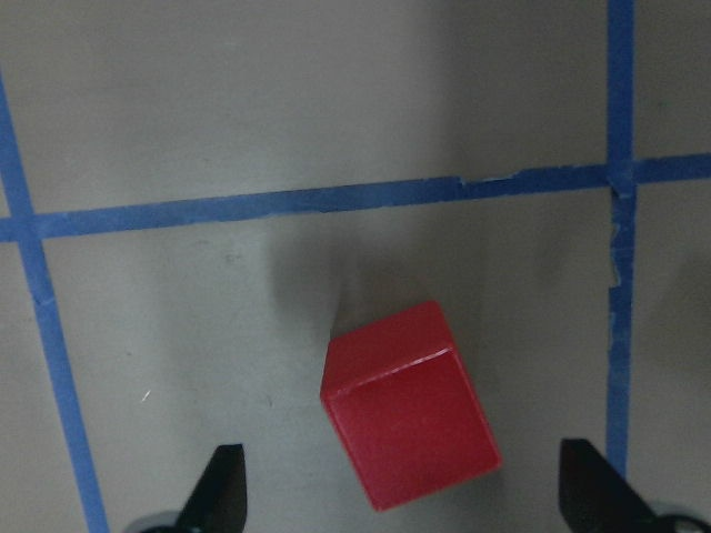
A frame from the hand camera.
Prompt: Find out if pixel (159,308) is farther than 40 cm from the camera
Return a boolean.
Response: False

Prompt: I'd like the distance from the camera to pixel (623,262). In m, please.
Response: 0.204 m

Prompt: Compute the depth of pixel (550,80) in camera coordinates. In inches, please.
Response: 7.4 in

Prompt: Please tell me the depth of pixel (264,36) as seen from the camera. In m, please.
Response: 0.186 m

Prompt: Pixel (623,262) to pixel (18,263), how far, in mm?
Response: 244 mm

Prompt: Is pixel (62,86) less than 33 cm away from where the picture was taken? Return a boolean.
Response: True

